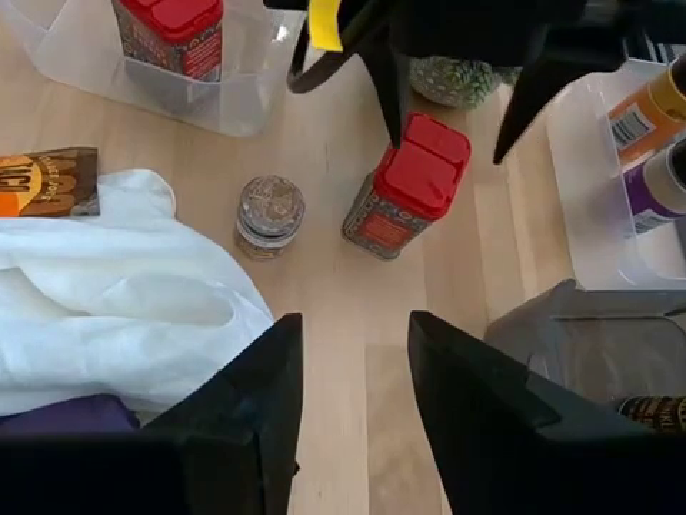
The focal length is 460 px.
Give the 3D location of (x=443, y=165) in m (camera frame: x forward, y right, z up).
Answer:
(0.283, 0.060, 0.055)

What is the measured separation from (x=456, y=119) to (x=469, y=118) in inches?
0.51

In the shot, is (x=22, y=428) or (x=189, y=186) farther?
(x=189, y=186)

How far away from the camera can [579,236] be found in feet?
1.244

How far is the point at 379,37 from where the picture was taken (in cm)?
20.1

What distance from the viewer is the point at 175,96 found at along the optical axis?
0.313 meters

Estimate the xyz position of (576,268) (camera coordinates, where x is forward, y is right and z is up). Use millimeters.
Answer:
(381, 184, -8)

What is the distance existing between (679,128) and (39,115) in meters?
0.474

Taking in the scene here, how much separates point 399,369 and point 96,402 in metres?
0.188

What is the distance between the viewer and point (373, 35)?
19.7 centimetres

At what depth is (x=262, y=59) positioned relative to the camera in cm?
37.6

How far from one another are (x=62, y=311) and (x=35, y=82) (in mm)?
195

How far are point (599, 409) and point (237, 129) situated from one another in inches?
12.66

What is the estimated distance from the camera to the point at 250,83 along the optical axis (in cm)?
29.8

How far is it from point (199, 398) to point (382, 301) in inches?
10.69

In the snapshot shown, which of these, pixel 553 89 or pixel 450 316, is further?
pixel 450 316

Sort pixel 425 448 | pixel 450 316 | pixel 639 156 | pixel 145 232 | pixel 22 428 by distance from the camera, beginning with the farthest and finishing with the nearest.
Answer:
pixel 639 156, pixel 450 316, pixel 425 448, pixel 145 232, pixel 22 428

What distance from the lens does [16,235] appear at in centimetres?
22.6

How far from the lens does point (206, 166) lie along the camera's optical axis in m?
0.331

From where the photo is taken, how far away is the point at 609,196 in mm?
350

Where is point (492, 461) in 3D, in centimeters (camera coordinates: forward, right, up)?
(6.8, 2.1, -2.9)

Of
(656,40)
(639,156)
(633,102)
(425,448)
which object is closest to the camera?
(656,40)

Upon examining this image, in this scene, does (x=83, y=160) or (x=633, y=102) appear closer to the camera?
(x=83, y=160)
